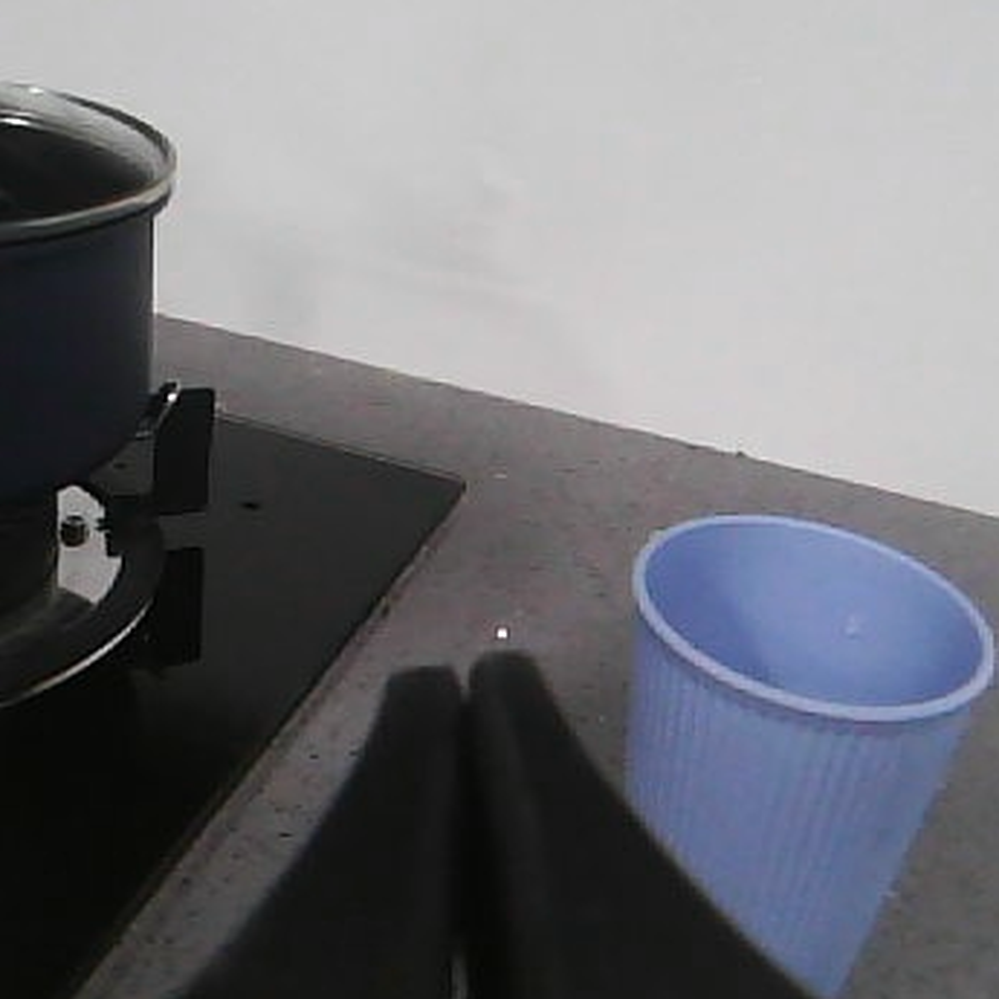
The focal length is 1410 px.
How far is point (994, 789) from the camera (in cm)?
44.6
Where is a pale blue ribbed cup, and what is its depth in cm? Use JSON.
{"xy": [812, 664], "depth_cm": 36.8}
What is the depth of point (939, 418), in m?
0.627
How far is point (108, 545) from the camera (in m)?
0.482
